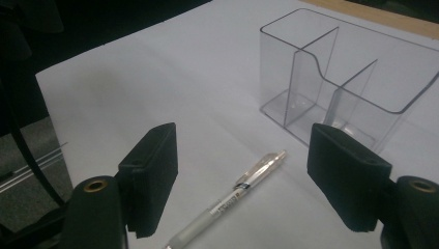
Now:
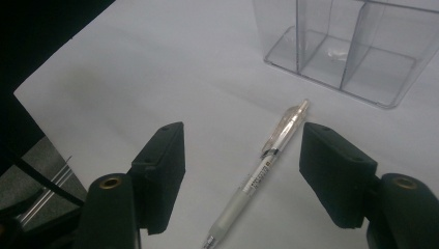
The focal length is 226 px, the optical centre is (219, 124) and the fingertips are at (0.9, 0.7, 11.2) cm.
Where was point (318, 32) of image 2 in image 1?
[307, 99]
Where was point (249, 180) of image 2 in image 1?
[217, 204]
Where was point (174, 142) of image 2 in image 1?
[164, 144]
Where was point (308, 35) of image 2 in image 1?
[297, 97]
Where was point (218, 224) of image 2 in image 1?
[179, 237]
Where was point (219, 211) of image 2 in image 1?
[184, 226]
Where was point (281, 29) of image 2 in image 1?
[279, 88]
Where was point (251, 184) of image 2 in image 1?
[218, 208]
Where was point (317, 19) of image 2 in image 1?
[308, 87]
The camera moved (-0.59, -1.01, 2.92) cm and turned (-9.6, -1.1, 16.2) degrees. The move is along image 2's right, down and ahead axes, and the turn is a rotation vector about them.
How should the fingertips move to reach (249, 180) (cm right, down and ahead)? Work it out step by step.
Match in image 1: (217, 204)
Lens distortion: small
Corrected for the turn = (217, 204) rotated by (9.6, 1.1, -16.2) degrees = (238, 161)
Parallax in y = 161 − 180 = -19 px
Pixels from centre = 161 − 124 = 37 px
Depth = (focal length × move down − pixels from centre × move ahead) / parallax = (226 × (-1.01) − 37 × 2.92) / (-19) = (-228.26 − 108.04) / (-19) = -336.3 / (-19) = 17.7 cm
Right of the camera = (x − centre x) × depth / focal length = (249 − 219) × 17.7 / 226 = 2.3 cm
Down from the camera = (y − centre y) × depth / focal length = (180 − 124) × 17.7 / 226 = 4.4 cm
From the fingertips = (right, down, depth) − fingertips = (2.3, 4.4, 17.7) − (0.9, 0.7, 11.2) = (1.4, 3.7, 6.5) cm
Would closing now pinch that exact spot? no
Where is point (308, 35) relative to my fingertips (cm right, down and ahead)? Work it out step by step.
Match in image 1: (297, 97)
Lens distortion: small
Corrected for the turn = (297, 97) rotated by (9.6, 1.1, -16.2) degrees = (289, 35)
Parallax in x = 289 − 308 = -19 px
Pixels from centre = 289 − 219 = 70 px
Depth = (focal length × move right − pixels from centre × move ahead) / parallax = (226 × (-0.59) − 70 × 2.92) / (-19) = (-133.34 − 204.4) / (-19) = -337.74 / (-19) = 17.8 cm
Right of the camera = (x − centre x) × depth / focal length = (308 − 219) × 17.8 / 226 = 7.0 cm
Down from the camera = (y − centre y) × depth / focal length = (35 − 124) × 17.8 / 226 = -7.0 cm
From the fingertips = (right, down, depth) − fingertips = (7.0, -7.0, 17.8) − (0.9, 0.7, 11.2) = (6.1, -7.7, 6.6) cm
Would closing now pinch that exact spot? no
